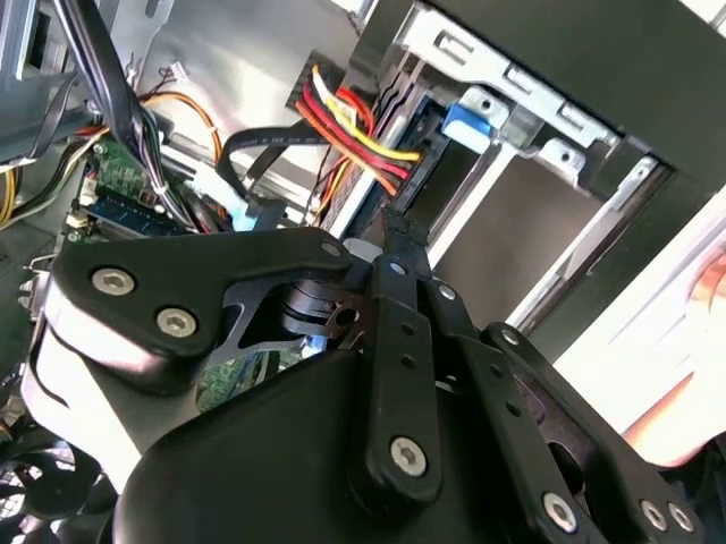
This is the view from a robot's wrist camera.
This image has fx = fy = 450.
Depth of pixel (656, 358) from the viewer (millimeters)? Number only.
410

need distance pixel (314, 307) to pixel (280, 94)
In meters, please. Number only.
0.227

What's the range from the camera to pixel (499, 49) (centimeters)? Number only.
13.4

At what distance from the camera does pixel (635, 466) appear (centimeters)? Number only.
8.8

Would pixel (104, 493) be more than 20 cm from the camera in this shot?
yes

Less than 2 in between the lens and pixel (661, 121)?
no

